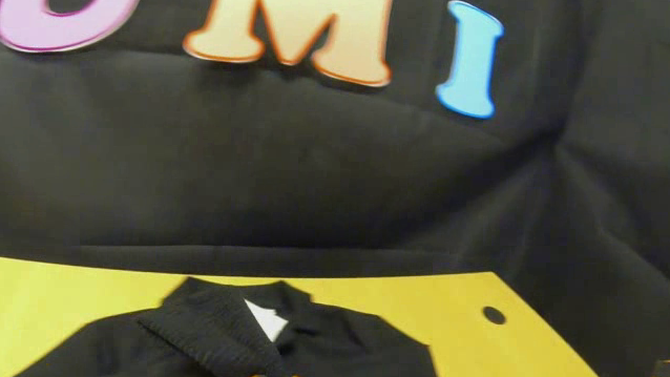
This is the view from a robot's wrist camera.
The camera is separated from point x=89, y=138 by 0.40 m.
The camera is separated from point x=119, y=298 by 0.31 m.
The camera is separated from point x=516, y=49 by 0.63 m.
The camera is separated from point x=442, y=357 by 0.36 m.
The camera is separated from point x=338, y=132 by 0.56 m.
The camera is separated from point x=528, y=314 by 0.51 m.
